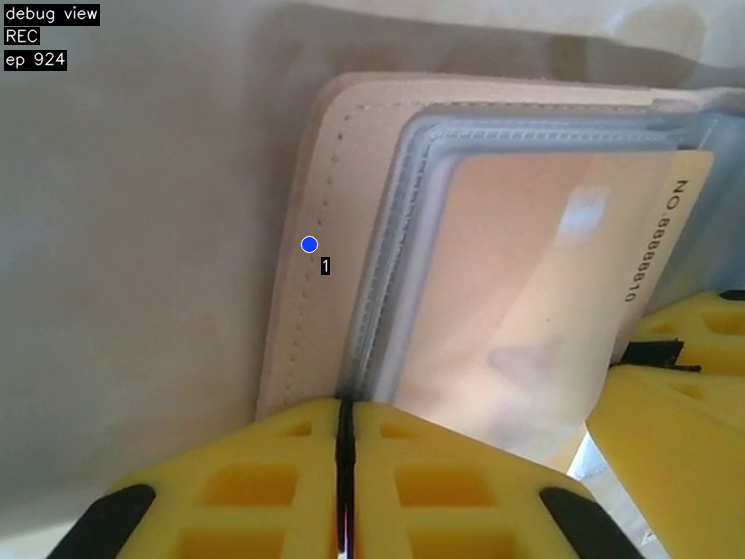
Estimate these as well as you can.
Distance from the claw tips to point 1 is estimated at 3.6 cm.
